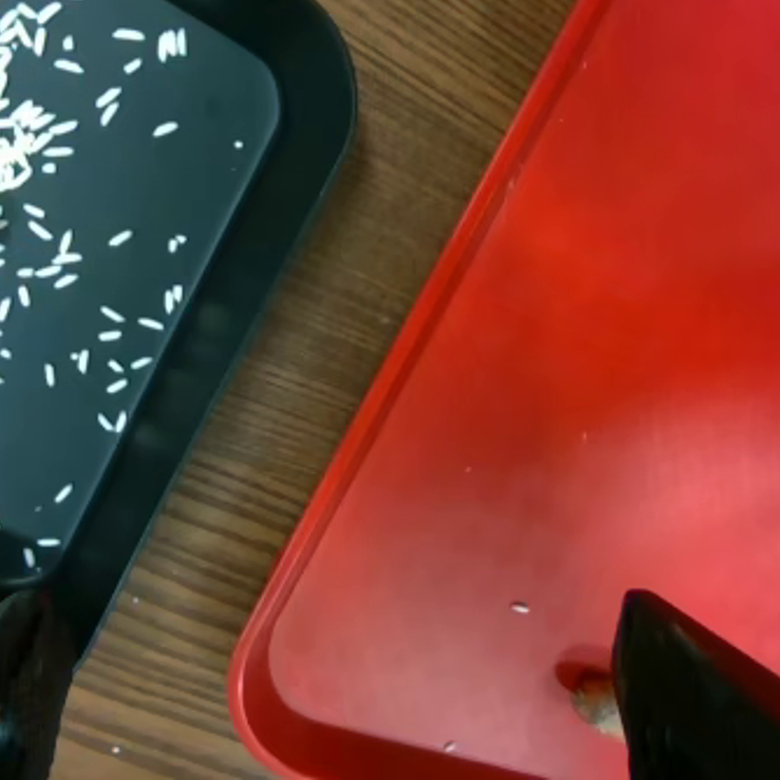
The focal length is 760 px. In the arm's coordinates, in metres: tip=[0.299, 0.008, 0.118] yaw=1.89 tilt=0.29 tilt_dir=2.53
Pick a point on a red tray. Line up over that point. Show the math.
Red tray: pixel (748, 325)
Going straight down, the gripper lands at: (232, 354)
Offset right in the picture ≈ 0.174 m
Offset up in the picture ≈ 0.000 m
Picture right, in the arm's axes = (cos(yaw), sin(yaw)) = (cos(1.89), sin(1.89)) = (-0.314, 0.949)
Picture up, in the arm's axes = (-sin(yaw), cos(yaw)) = (-0.949, -0.314)
Move = offset right * picture right + offset up * picture up = 0.174 * (-0.314, 0.949) + 0.000 * (-0.949, -0.314) = (-0.055, 0.165) m
New position = tip + move = (0.299, 0.008) + (-0.055, 0.165) = (0.244, 0.173) m
Length of the move = sqrt((-0.055)^2 + 0.165^2) = 0.174 m
Lined up before the move (within 0.02 m)? 0.174 >= 0.02, so no
